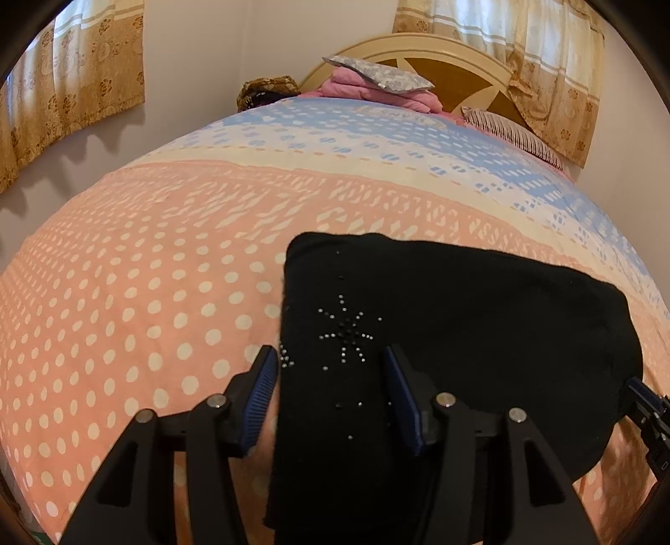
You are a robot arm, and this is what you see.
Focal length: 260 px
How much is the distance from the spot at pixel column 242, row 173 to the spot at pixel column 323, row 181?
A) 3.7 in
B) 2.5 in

A

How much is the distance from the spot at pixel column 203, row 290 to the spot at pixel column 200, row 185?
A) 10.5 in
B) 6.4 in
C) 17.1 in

B

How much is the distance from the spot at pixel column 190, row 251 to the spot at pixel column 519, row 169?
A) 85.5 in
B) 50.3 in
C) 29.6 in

C

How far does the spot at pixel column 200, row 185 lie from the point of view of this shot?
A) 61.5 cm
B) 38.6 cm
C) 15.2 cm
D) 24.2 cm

D

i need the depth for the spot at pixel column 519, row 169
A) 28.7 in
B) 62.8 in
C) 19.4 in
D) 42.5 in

C

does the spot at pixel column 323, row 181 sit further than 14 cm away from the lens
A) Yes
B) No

A

